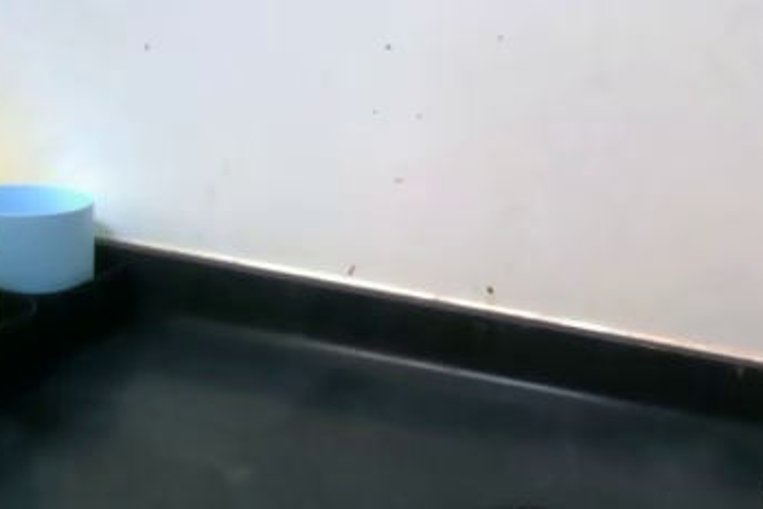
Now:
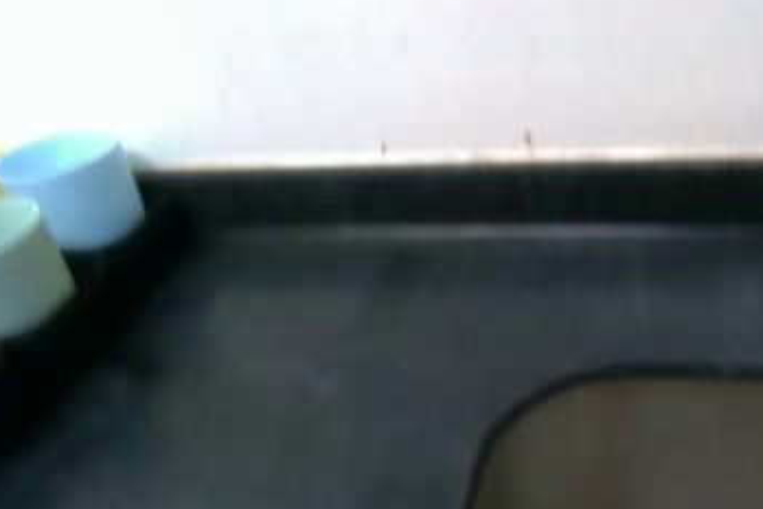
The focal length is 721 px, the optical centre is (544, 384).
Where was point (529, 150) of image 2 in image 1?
[488, 302]
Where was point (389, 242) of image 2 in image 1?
[333, 358]
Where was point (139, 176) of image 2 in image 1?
[99, 241]
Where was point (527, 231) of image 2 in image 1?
[470, 375]
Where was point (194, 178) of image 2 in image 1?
[155, 258]
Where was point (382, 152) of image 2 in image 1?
[348, 274]
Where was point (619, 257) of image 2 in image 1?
[554, 415]
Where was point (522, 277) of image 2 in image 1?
[459, 414]
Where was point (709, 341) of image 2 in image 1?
[631, 503]
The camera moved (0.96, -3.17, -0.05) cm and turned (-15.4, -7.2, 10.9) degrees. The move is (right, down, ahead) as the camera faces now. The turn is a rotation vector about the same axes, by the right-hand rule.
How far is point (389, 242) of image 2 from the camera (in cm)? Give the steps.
Same point in image 1: (333, 358)
Lens distortion: small
Without the rotation = (333, 358) rotated by (15.4, 7.2, -10.9) degrees = (402, 195)
Disparity in y = 195 − 242 = -47 px
Pixels from centre = 195 − 384 = -189 px
Depth = (focal length × move down − pixels from centre × move ahead) ÷ disparity = (721 × (-3.17) − (-189) × (-0.05)) ÷ (-47) = (-2285.57 − 9.45) ÷ (-47) = -2295.02 ÷ (-47) = 48.8 cm
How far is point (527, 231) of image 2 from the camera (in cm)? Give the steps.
Same point in image 1: (470, 375)
Lens distortion: small
Without the rotation = (470, 375) rotated by (15.4, 7.2, -10.9) degrees = (540, 183)
Disparity in y = 183 − 231 = -48 px
Pixels from centre = 183 − 384 = -201 px
Depth = (focal length × move down − pixels from centre × move ahead) ÷ disparity = (721 × (-3.17) − (-201) × (-0.05)) ÷ (-48) = (-2285.57 − 10.05) ÷ (-48) = -2295.62 ÷ (-48) = 47.8 cm
